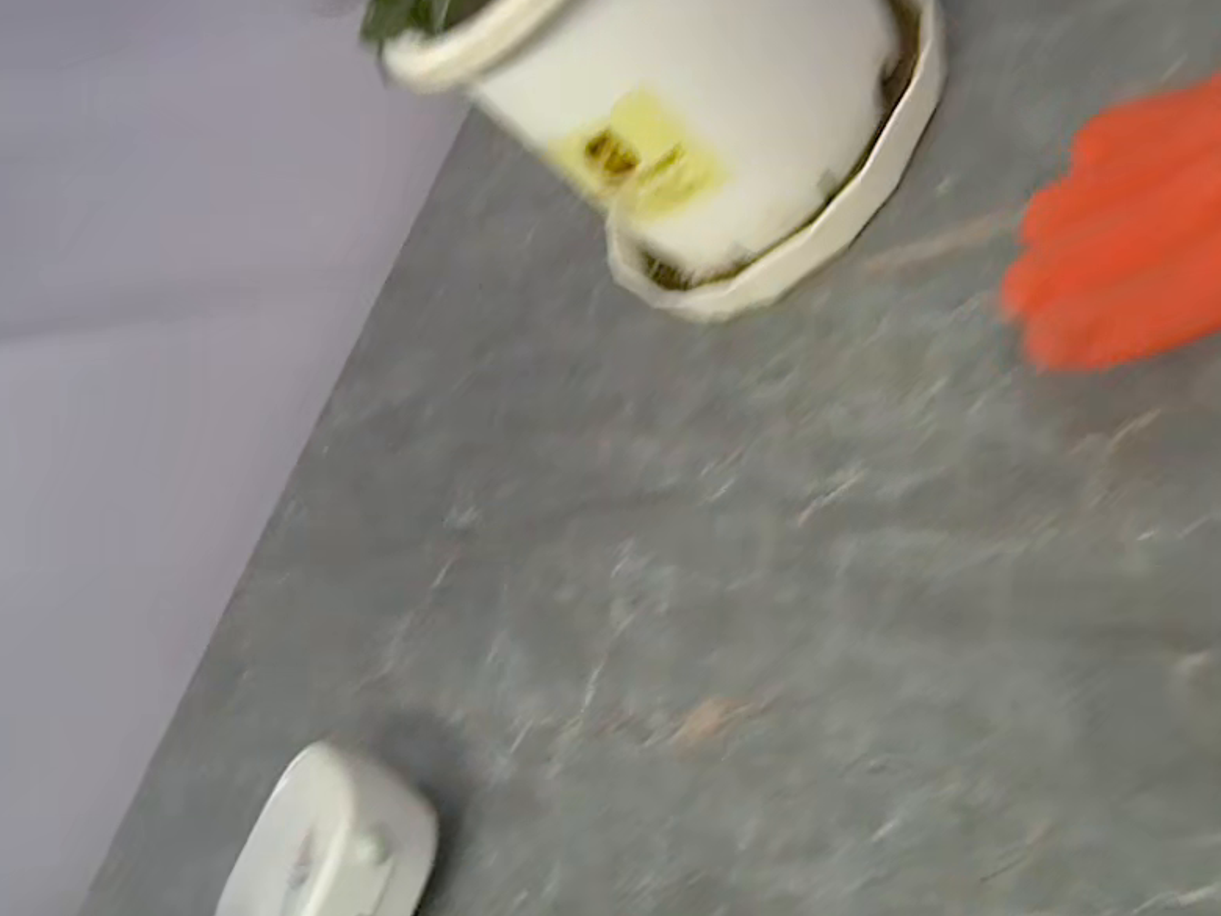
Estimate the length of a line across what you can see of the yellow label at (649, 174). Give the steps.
True span ≈ 4.2 cm
Opposite edges: (598, 123), (681, 206)
Apparent span = sqrt((681 - 598)^2 + (206 - 123)^2) = 117 px
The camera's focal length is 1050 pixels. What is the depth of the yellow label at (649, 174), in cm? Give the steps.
Distance from the camera = focal length * true span / apparent span = 1050 * 4.2 / 117 = 37.7 cm
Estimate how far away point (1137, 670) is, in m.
0.27
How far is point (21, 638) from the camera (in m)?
0.61
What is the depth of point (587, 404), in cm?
47.0
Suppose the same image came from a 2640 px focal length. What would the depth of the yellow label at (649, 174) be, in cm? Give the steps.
Distance from the camera = focal length * true span / apparent span = 2640 * 4.2 / 117 = 94.8 cm
